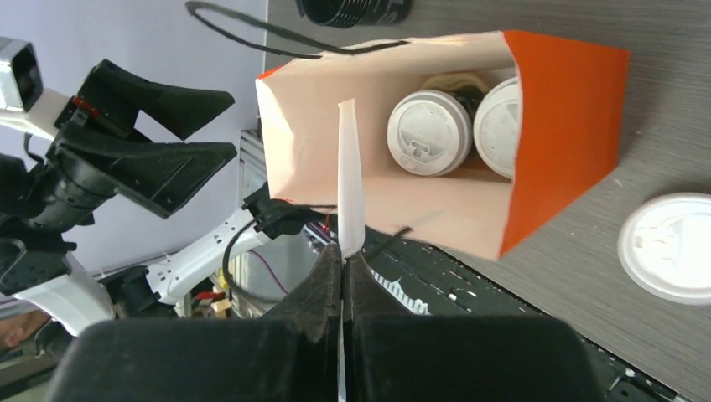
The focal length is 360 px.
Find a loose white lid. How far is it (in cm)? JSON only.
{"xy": [671, 247], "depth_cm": 30.6}
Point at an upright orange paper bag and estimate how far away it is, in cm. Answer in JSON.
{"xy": [562, 126], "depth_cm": 21.4}
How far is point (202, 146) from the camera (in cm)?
29.8
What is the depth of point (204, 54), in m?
0.727
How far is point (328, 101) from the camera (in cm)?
34.2
